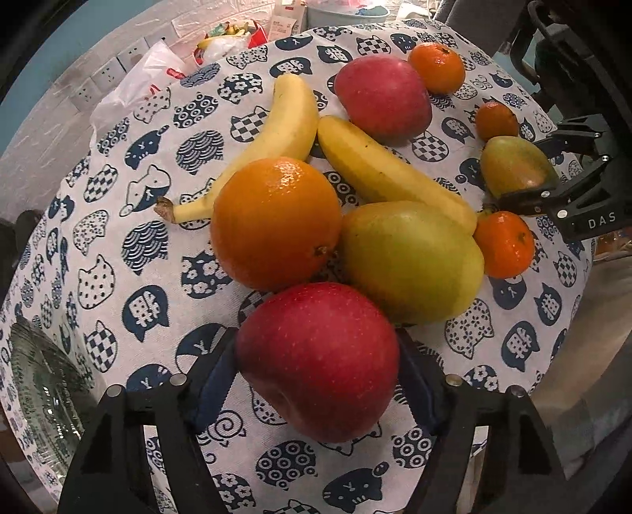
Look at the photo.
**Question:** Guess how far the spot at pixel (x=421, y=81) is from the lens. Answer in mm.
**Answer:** 119

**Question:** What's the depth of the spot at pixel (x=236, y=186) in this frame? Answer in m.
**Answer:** 0.099

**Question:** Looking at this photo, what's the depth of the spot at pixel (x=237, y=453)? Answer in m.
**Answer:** 0.114

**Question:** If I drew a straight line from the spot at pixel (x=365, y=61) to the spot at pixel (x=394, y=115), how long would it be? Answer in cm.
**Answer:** 4.8

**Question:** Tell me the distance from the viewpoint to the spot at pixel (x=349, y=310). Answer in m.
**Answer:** 0.086

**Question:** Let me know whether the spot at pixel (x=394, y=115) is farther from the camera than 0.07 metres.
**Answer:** Yes

